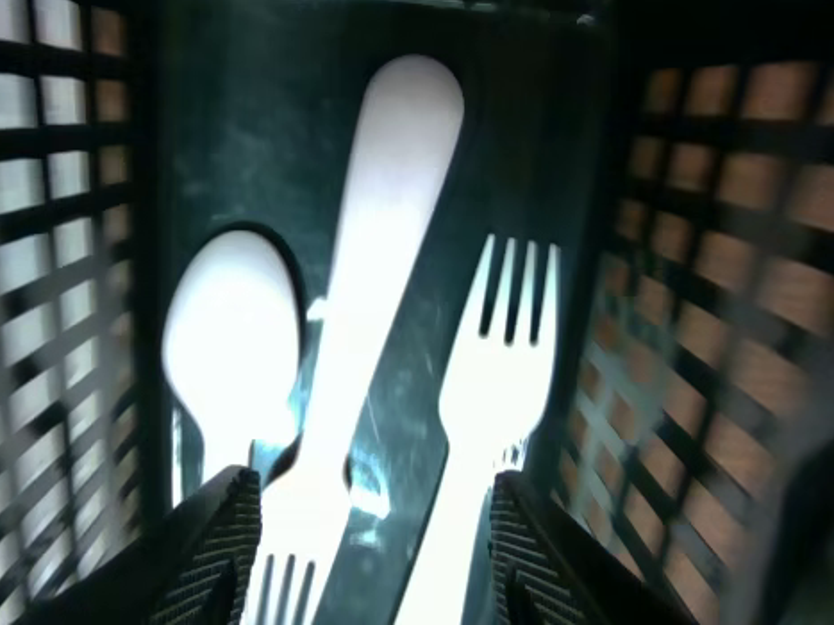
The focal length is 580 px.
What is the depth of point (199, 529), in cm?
7.4
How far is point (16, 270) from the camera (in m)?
0.09
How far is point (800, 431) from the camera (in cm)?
7.8
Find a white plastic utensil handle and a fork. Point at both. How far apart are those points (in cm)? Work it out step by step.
White plastic utensil handle: at (409, 118), depth ≈ 12.5 cm
Fork: at (497, 375), depth ≈ 14.7 cm
Difference across the image ≈ 6.3 cm
Depth difference = 14.7 − 12.5 = 2.2 cm
Total distance = √(difference across the image² + depth difference²) = √(6.3² + 2.2²) = 6.7 cm
